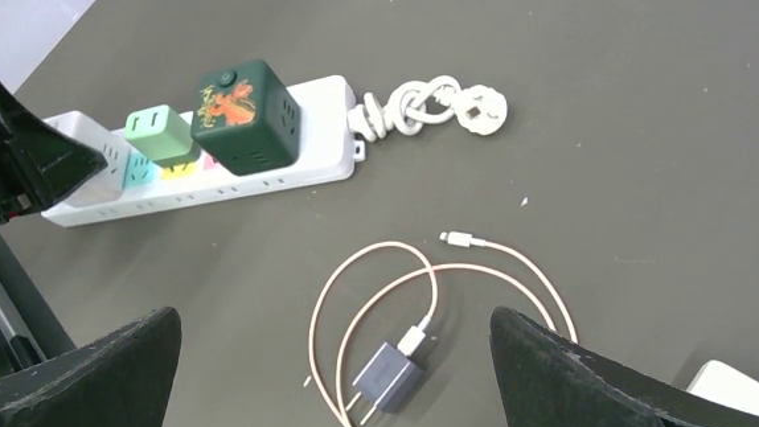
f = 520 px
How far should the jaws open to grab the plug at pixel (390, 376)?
3.2 cm

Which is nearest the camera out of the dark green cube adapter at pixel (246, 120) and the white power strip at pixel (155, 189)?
the dark green cube adapter

